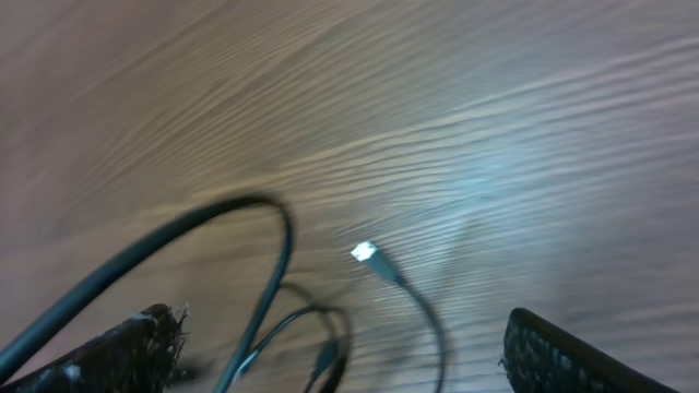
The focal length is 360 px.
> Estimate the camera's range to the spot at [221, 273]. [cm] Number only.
39
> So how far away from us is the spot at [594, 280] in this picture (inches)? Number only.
9
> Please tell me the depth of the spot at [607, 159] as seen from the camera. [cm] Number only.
24
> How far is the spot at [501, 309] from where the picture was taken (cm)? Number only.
26
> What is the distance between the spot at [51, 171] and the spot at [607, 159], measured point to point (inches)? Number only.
29
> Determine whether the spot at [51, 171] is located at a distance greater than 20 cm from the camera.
Yes
